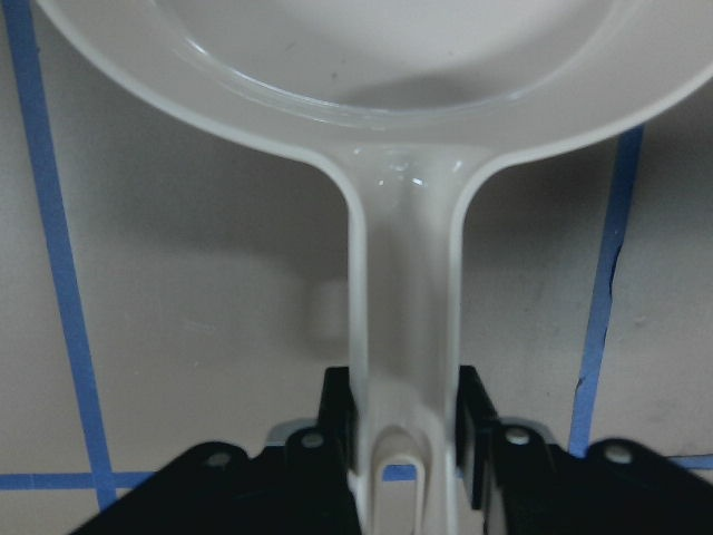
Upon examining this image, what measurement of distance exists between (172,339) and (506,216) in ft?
0.517

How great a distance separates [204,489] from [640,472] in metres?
0.081

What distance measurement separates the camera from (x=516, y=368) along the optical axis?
0.248 meters

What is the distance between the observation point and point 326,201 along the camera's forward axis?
21.7 centimetres

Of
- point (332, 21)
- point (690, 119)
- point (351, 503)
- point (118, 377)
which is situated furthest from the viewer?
point (118, 377)

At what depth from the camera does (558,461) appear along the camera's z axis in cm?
10.3

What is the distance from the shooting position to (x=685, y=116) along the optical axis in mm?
214

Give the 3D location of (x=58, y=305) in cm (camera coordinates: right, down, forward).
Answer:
(-13.4, 1.7, 22.7)

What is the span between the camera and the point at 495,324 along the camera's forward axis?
24.0 cm

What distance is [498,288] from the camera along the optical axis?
235 mm

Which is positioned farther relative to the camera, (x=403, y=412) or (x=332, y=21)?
(x=332, y=21)

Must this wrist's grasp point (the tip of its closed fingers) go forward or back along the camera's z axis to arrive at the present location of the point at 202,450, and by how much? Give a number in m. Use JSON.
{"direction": "back", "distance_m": 0.055}

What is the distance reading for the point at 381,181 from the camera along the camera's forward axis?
0.509ft

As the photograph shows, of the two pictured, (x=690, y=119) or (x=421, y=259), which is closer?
(x=421, y=259)

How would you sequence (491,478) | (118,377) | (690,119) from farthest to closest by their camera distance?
(118,377), (690,119), (491,478)

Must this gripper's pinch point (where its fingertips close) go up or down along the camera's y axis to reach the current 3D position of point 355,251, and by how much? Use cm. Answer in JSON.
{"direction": "up", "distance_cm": 4.3}

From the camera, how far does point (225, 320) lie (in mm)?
233

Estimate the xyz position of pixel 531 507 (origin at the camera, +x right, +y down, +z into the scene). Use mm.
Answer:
(26, 37, 80)

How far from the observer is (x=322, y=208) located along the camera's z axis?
218 mm

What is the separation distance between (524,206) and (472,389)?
111 mm

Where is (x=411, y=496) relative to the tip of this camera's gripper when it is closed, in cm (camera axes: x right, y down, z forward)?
(1.2, 8.0, 11.0)

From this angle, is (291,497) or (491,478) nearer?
(291,497)

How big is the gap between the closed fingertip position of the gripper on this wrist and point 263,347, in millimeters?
98

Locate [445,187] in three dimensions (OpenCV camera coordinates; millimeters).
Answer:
(23, -23, 151)

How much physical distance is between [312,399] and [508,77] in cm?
16.4

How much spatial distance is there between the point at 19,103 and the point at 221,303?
0.110 m
